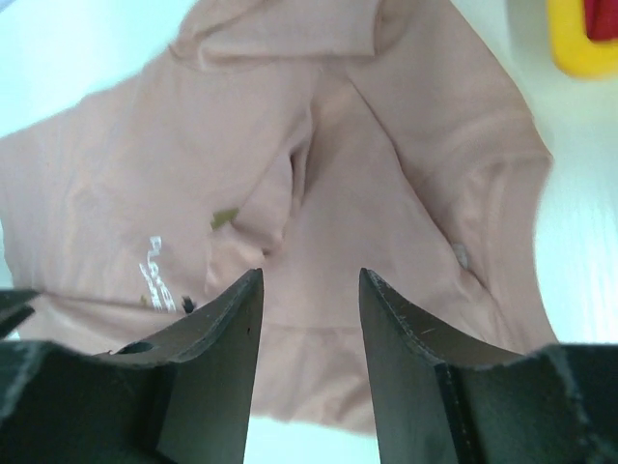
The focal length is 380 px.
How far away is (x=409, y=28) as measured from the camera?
0.253 meters

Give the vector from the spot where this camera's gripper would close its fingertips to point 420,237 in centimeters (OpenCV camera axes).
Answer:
(7.3, -1.1, 10.2)

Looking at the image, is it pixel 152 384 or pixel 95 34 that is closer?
pixel 152 384

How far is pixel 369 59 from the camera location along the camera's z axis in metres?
0.268

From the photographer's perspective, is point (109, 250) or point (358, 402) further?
point (109, 250)

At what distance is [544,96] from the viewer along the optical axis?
219 millimetres

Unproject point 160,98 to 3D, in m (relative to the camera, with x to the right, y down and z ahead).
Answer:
(-0.148, -0.128, 0.372)

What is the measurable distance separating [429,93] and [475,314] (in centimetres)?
14.6

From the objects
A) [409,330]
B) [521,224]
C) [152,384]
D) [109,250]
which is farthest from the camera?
[109,250]

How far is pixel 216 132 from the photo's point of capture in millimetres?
339

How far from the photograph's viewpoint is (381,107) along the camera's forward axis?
10.42 inches

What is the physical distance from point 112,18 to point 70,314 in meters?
0.349

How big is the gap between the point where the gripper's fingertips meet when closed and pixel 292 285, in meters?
0.162

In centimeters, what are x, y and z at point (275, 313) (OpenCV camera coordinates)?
(-3.0, 7.1, 31.8)

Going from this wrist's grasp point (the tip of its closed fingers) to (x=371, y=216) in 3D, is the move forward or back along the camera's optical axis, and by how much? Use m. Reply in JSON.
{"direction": "forward", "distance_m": 0.120}

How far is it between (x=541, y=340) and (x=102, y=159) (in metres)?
0.443

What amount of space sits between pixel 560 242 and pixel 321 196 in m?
0.159

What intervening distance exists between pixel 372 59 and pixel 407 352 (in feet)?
0.793

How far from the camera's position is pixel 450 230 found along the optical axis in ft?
0.792

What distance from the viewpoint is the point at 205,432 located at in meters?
0.072

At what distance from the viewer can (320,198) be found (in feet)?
0.956

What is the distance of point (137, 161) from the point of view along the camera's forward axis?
0.393 metres

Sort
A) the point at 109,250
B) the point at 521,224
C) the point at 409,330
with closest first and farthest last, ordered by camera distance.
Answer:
the point at 409,330 → the point at 521,224 → the point at 109,250

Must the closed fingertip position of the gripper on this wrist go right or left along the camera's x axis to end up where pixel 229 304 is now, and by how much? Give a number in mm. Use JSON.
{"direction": "left", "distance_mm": 22}

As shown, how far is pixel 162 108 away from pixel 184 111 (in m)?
0.031

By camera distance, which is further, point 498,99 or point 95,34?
point 95,34

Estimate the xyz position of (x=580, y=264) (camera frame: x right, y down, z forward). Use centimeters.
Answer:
(15.3, 2.0, 21.3)
